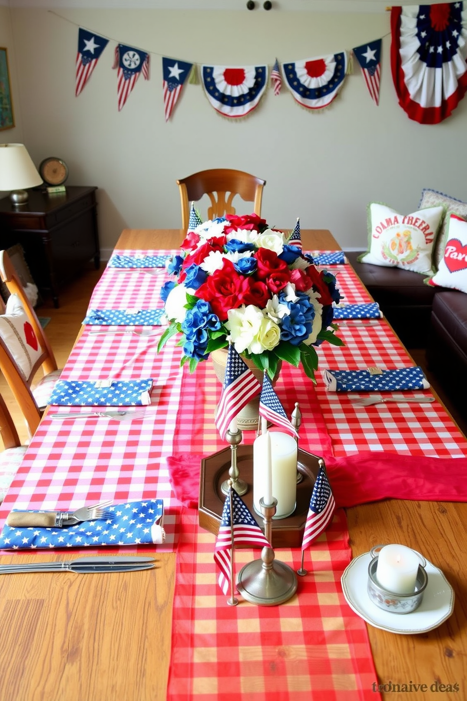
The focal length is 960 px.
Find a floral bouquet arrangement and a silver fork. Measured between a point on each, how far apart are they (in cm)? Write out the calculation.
Floral bouquet arrangement: pixel (248, 297), depth ≈ 177.6 cm
Silver fork: pixel (100, 413), depth ≈ 202.7 cm
Offset across the image ≈ 38.8 cm
Depth offset = 202.7 - 177.6 = 25.1 cm
Distance = √(offset across the image² + depth offset²) = √(38.8² + 25.1²) = 46.2 cm
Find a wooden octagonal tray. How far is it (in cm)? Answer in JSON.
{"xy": [245, 469], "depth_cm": 179.2}
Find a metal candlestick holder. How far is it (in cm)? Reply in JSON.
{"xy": [266, 571], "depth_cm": 156.2}
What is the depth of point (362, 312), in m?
2.58
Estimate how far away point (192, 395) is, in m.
2.13
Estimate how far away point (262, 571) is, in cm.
157.3
